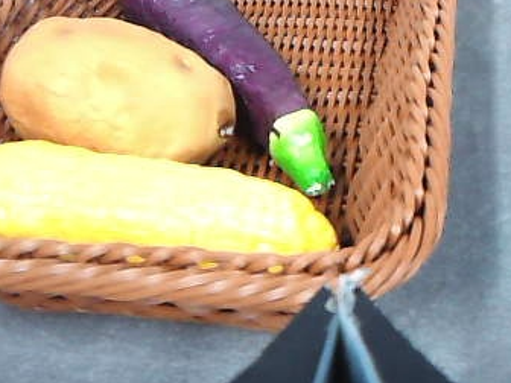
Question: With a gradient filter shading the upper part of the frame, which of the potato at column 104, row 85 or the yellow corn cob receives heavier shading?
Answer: the potato

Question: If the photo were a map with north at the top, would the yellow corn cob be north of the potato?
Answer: no

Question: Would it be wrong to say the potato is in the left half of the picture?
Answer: no

